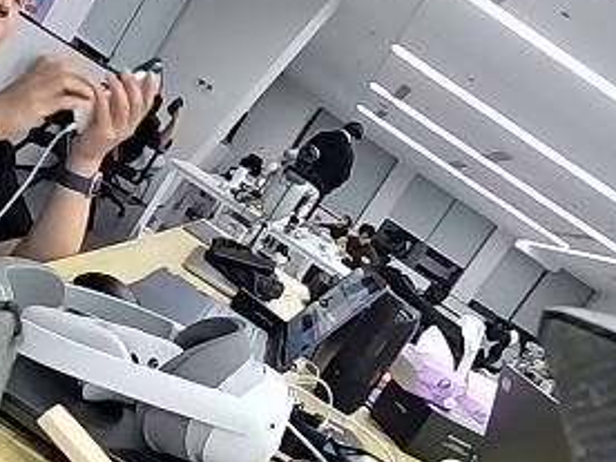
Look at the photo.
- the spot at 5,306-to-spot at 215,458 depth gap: 42 centimeters.
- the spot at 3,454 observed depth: 45 centimeters.
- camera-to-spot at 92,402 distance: 55 centimeters.
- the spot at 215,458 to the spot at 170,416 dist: 5 centimeters.
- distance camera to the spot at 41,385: 52 centimeters.
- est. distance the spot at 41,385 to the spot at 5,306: 47 centimeters.
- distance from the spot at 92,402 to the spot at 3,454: 10 centimeters.
